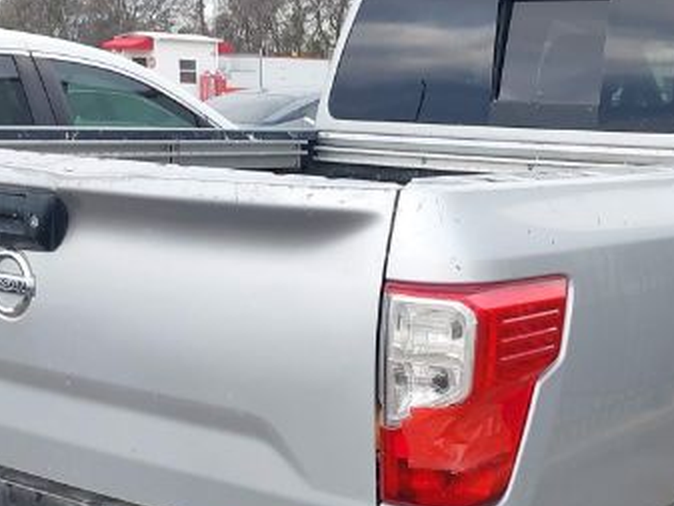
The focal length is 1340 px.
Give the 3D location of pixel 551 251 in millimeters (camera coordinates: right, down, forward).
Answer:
(367, -3, 2282)

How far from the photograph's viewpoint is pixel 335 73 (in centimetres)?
483

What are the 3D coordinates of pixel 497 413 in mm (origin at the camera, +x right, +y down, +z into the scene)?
(264, 263, 2179)

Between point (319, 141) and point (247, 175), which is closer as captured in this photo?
point (247, 175)

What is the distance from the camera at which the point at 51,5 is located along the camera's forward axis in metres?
58.7

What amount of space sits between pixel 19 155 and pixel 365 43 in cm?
212

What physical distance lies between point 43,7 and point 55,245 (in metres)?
58.2

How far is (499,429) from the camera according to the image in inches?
86.1

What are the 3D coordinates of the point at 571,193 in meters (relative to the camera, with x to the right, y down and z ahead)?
(0.43, -0.11, 2.44)

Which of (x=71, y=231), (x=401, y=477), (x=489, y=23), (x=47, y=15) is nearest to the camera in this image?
(x=401, y=477)

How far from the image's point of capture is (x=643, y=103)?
3.90 m

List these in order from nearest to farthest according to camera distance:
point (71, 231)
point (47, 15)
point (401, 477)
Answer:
point (401, 477)
point (71, 231)
point (47, 15)

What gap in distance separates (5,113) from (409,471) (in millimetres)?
4448

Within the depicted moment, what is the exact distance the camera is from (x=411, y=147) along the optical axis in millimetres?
4342

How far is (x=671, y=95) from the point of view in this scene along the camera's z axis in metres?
3.85

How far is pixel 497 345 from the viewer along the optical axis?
216 centimetres

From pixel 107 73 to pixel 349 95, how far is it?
2095 mm

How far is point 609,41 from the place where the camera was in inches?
159

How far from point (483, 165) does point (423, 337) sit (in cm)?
200

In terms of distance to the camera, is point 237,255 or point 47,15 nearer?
point 237,255

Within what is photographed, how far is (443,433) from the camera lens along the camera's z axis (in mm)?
2154

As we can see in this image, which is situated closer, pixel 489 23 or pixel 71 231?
pixel 71 231

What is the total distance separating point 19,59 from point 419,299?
4.56 meters
